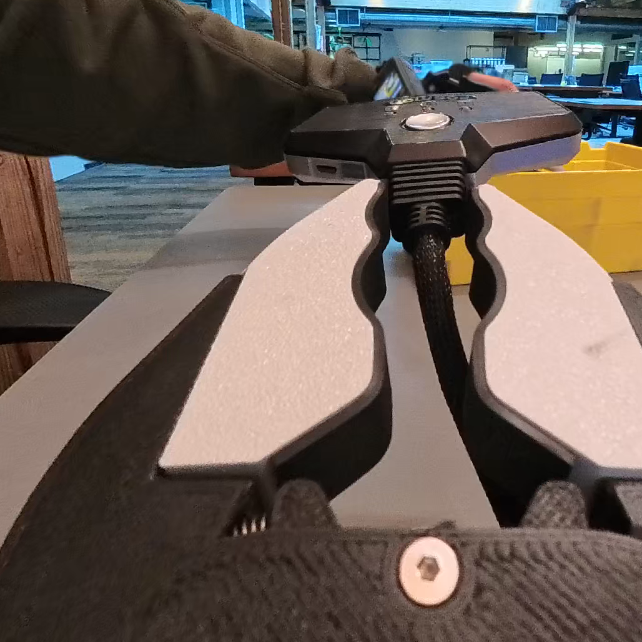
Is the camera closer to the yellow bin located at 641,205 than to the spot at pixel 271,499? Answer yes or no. no
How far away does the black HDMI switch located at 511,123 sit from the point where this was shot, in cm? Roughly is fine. approximately 14 centimeters
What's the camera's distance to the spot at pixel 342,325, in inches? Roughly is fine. approximately 3 inches
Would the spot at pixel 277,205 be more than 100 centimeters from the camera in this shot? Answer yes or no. no
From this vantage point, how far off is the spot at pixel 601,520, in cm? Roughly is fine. approximately 6 centimeters
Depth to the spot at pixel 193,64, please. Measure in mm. approximately 426 millimeters
